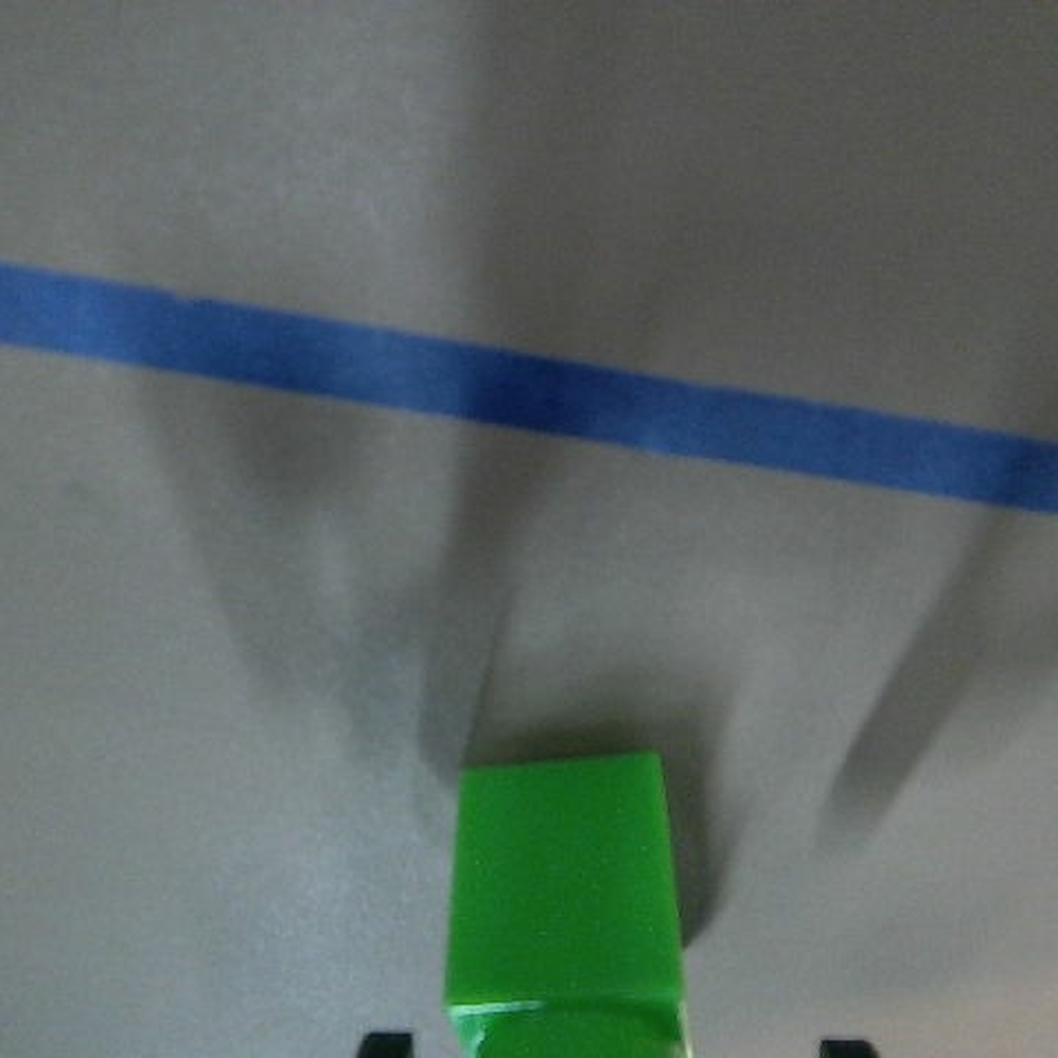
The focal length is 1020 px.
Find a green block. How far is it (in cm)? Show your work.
Pixel: (565, 926)
Opposite edges: (453, 921), (675, 904)
Size in pixels = sqrt((675 - 453)**2 + (921 - 904)**2) = 223 px
Physical size ~ 3.0 cm
Distance = focal length * physical size / size in pixels = 1020 * 3.0 / 223 = 13.7 cm
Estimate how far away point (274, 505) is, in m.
0.13
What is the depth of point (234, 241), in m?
0.10
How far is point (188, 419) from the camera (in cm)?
11.8
